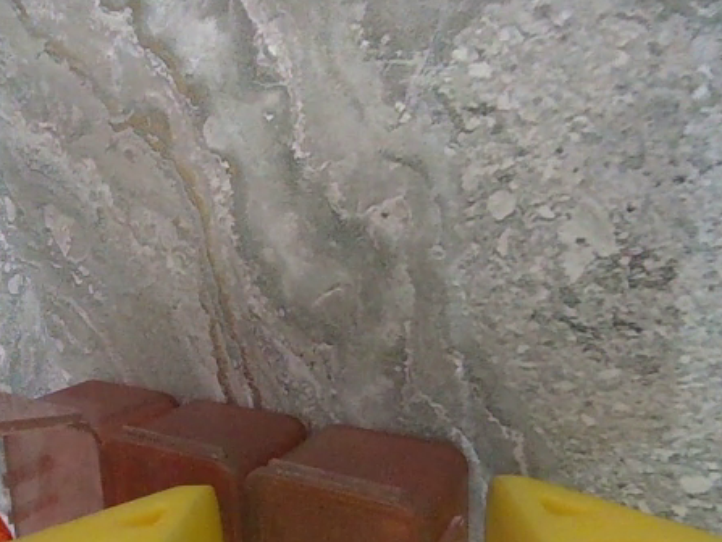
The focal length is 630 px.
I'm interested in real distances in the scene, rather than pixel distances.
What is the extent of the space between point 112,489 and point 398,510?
5.1 cm

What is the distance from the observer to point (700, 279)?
81mm

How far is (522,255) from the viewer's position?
9.0 centimetres

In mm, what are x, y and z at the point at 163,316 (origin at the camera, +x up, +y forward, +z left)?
(-9, 122, 38)

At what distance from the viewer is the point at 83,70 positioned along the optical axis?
0.121 metres

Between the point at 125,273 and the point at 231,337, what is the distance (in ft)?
0.091

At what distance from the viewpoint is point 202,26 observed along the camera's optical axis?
0.353 ft

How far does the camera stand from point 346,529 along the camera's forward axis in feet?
0.273

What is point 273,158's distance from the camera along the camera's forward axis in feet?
0.346

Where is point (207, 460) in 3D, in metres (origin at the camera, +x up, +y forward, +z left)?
(-0.028, 0.092, 0.023)

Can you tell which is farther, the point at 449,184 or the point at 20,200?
the point at 20,200

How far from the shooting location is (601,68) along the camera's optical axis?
0.270ft

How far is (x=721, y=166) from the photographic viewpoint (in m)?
0.078

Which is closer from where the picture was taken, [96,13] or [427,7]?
[427,7]

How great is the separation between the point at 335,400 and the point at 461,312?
0.092 ft

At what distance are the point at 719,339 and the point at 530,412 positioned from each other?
27 mm

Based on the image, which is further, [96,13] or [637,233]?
[96,13]

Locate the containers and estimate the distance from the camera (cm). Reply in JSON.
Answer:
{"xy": [352, 529], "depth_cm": 8.3}
